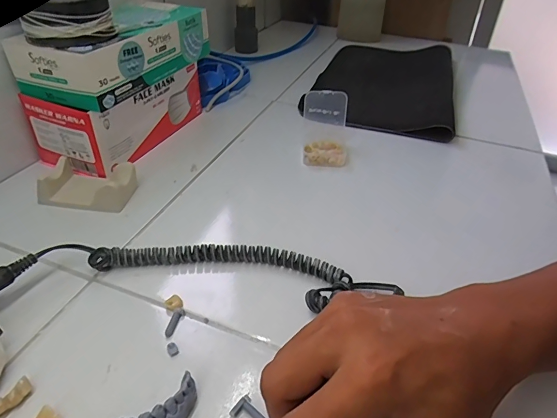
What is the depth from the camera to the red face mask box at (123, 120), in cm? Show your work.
Opposite edges: (33, 137), (202, 108)
Physical size across the view ≈ 22.3 cm
Size in pixels = √((202 - 33)² + (137 - 108)²) = 171 px
Focal length ≈ 390 px
Distance from the camera = focal length · physical size / size in pixels = 390 · 22.3 / 171 = 50.9 cm
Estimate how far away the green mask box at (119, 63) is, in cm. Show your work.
Opposite edges: (18, 87), (209, 32)
Physical size across the view ≈ 23.8 cm
Size in pixels = √((209 - 18)² + (87 - 32)²) = 199 px
Distance from the camera = focal length · physical size / size in pixels = 390 · 23.8 / 199 = 46.6 cm
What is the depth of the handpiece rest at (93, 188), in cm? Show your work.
Opposite edges: (37, 179), (137, 188)
Physical size across the view ≈ 10.8 cm
Size in pixels = √((137 - 37)² + (188 - 179)²) = 100 px
Distance from the camera = focal length · physical size / size in pixels = 390 · 10.8 / 100 = 42.1 cm
